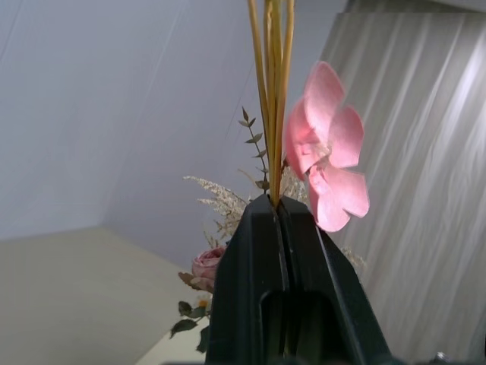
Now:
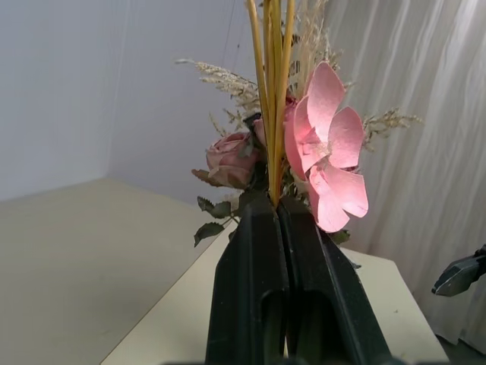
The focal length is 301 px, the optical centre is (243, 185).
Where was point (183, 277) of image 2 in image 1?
[157, 348]
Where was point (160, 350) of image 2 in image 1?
out of view
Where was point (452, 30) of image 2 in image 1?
[438, 129]
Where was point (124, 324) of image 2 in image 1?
out of view
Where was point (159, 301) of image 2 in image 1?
out of view
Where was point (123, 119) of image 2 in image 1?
[128, 173]
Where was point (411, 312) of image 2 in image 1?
out of view
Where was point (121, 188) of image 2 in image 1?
[114, 239]
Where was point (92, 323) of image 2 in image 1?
out of view
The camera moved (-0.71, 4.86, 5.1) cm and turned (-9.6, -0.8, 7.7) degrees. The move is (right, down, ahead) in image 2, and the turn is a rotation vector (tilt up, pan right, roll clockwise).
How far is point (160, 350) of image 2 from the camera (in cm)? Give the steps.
Same point in image 1: out of view, so can't triangulate
Depth ≈ 31.6 cm
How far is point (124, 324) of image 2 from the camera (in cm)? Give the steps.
Same point in image 1: out of view, so can't triangulate
Depth ≈ 34.1 cm
